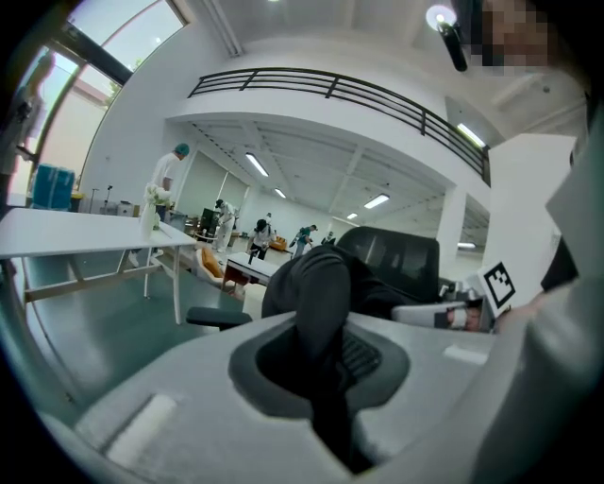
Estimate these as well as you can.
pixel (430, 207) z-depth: 244 cm
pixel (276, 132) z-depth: 223 cm
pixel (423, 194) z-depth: 243 cm
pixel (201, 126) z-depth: 235 cm
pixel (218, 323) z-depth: 39 cm
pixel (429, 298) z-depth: 25 cm
